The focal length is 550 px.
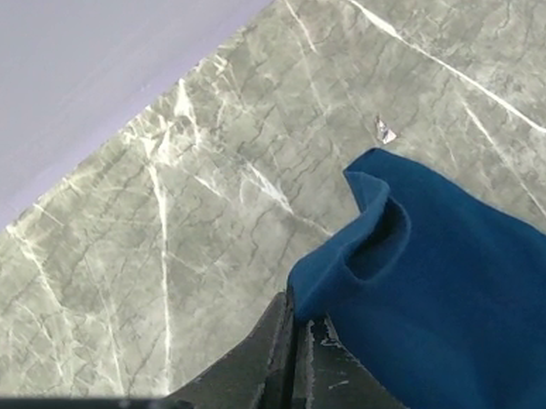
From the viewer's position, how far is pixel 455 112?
0.845 feet

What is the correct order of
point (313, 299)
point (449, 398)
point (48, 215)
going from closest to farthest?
point (313, 299)
point (449, 398)
point (48, 215)

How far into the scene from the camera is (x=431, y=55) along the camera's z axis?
0.267m

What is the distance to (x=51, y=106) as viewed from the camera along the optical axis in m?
0.275

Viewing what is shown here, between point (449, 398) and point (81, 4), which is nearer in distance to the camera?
point (449, 398)

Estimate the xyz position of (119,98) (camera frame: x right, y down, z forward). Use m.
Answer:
(-0.073, -0.051, 0.276)

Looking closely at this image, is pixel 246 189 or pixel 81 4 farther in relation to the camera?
pixel 81 4

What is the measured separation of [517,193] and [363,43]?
0.342 ft

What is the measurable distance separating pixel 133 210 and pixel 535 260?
0.182 meters

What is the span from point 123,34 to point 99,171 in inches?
2.64

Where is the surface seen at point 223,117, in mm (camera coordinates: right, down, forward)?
(-23, -42, 274)

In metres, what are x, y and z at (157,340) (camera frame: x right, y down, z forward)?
(-0.051, 0.061, 0.248)

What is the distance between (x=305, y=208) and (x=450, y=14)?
0.398 ft

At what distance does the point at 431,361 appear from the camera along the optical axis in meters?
0.213

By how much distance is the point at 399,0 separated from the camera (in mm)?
278

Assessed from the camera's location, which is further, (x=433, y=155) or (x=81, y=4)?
(x=81, y=4)

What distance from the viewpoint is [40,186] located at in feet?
0.903

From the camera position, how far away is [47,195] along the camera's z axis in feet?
0.904

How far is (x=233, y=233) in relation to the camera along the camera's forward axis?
0.257 meters

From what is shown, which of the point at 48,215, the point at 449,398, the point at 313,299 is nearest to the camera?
the point at 313,299

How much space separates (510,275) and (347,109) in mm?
108

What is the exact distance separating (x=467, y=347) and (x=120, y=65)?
204 mm

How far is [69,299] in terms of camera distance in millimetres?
259
